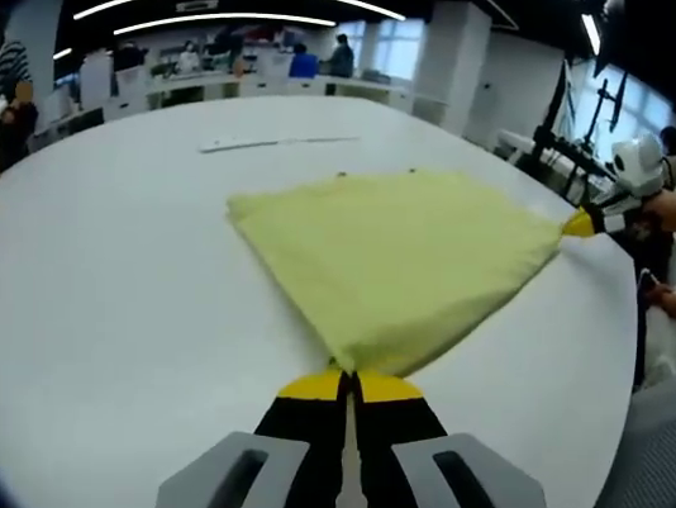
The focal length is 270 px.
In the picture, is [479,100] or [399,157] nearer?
[399,157]

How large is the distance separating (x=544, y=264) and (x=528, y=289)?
0.243 ft

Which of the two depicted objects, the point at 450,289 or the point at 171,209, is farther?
the point at 171,209

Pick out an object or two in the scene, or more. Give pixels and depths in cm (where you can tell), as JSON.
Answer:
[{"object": "thin pale strip", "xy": [275, 142], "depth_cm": 40.4}, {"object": "yellow-green garment", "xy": [394, 257], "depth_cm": 19.3}, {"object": "white counter", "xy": [84, 341]}]

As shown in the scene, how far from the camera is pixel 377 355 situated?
0.130m

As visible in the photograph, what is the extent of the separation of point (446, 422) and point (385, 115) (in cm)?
82.9

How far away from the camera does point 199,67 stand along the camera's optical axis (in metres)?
3.939

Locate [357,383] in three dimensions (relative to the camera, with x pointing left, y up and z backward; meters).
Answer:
(-0.008, -0.053, -0.102)

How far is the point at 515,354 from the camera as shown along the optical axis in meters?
0.148

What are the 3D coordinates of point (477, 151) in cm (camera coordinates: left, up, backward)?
(-37.5, 27.9, -61.8)

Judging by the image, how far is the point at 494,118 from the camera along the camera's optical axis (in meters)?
3.670

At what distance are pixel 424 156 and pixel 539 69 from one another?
4.713 metres

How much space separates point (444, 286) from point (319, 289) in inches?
3.40

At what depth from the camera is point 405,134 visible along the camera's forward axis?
57.8 cm

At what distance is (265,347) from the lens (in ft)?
0.451

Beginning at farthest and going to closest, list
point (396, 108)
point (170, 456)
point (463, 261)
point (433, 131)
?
point (396, 108) > point (433, 131) > point (463, 261) > point (170, 456)

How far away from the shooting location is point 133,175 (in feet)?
0.911

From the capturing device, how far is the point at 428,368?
138 millimetres
